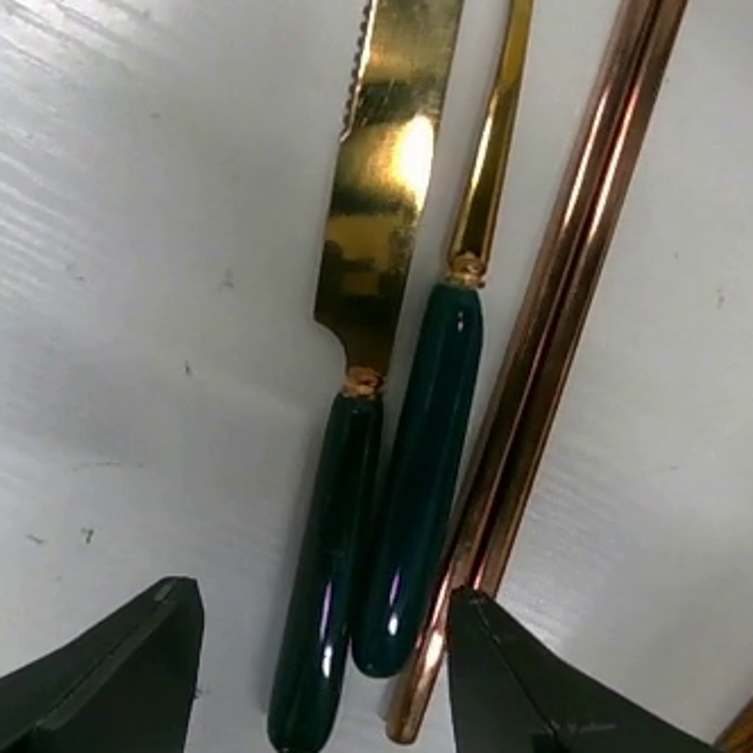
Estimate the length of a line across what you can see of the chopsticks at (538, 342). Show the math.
Real size ≈ 1.2 cm
Endpoints: (513, 334), (571, 353)
Size in the image = √((571 - 513)² + (353 - 334)²) = 61 px
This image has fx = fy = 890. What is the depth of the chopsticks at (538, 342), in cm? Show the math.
Depth = focal length · real size / size in the image = 890 · 1.2 / 61 = 17.5 cm
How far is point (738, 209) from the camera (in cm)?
16.7
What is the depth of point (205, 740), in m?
0.197
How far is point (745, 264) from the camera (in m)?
0.172
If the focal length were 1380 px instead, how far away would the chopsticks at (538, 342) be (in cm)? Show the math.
Depth = focal length · real size / size in the image = 1380 · 1.2 / 61 = 27.1 cm
